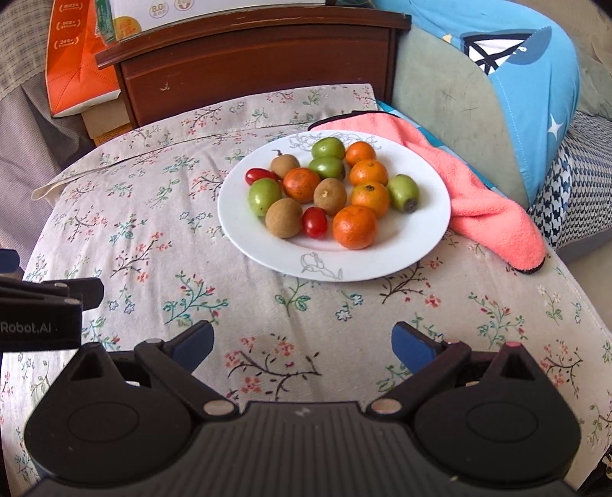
Let me know the depth of the spot at pixel (64, 325).
A. 7.4 centimetres B. 4.1 centimetres
A
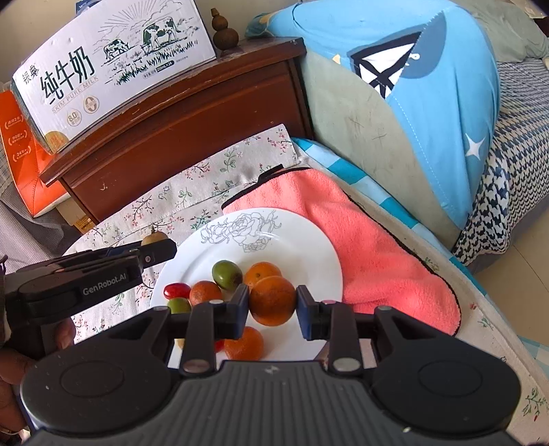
Let me know the depth of the spot at pixel (303, 390).
A. 9.5 centimetres B. 4.8 centimetres
B
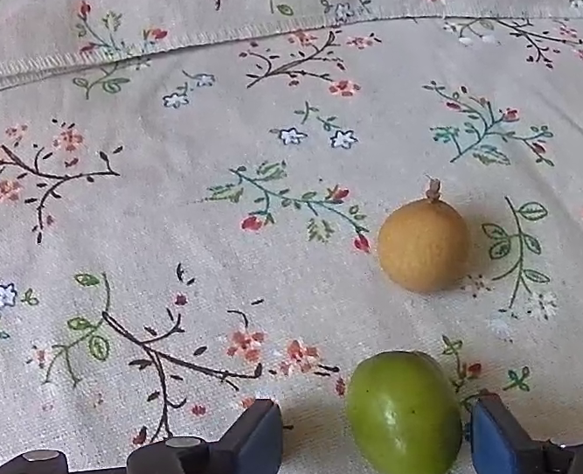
Let me know the depth of the spot at pixel (470, 17).
A. 28.3 centimetres B. 11.7 centimetres C. 18.2 centimetres
A
